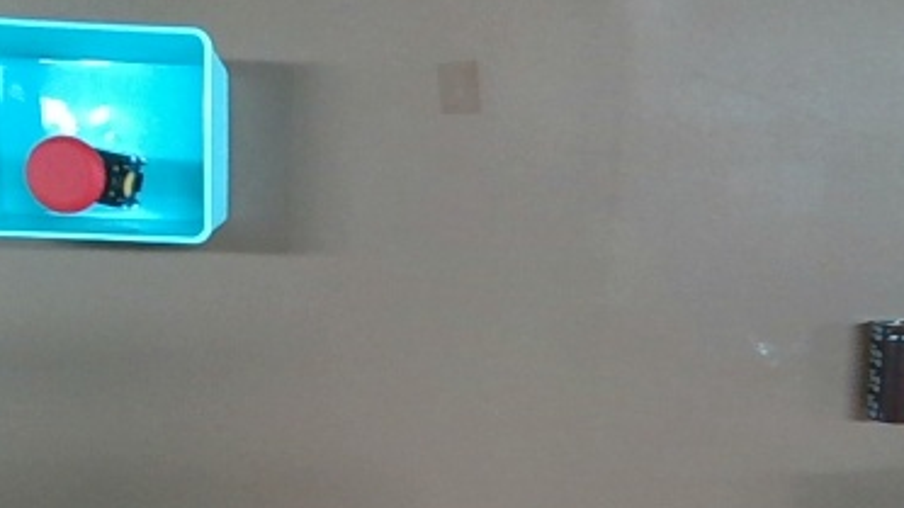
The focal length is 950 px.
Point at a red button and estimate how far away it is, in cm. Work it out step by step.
Location: (69, 173)
Edges: (38, 146), (93, 201)
Size in pixels = sqrt((93 - 38)^2 + (201 - 146)^2) = 78 px
Actual size ≈ 3.7 cm
Distance from the camera = focal length * actual size / size in pixels = 950 * 3.7 / 78 = 45.1 cm
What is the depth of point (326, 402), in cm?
57.9
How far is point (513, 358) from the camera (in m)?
0.582
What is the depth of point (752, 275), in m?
0.584
